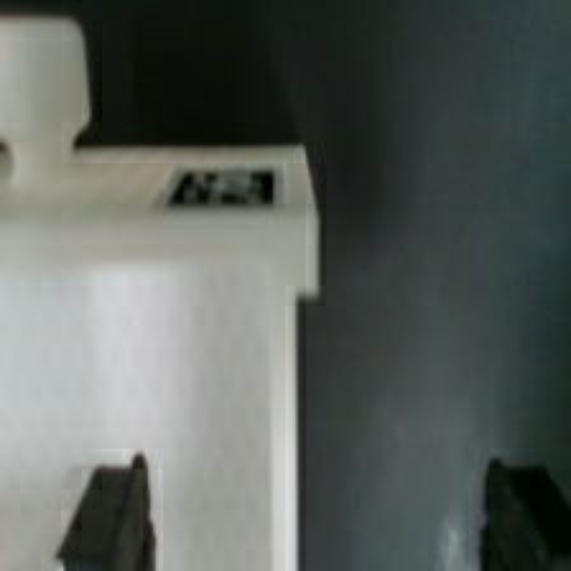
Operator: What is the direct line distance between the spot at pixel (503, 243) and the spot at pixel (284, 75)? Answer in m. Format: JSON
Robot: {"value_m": 0.065}
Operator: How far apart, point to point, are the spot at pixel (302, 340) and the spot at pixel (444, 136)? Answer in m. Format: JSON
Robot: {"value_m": 0.049}
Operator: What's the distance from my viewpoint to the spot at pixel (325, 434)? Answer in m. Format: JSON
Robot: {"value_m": 0.121}
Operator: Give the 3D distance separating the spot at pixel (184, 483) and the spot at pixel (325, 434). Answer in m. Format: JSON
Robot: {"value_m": 0.043}
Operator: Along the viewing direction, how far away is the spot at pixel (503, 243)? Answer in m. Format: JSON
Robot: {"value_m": 0.112}
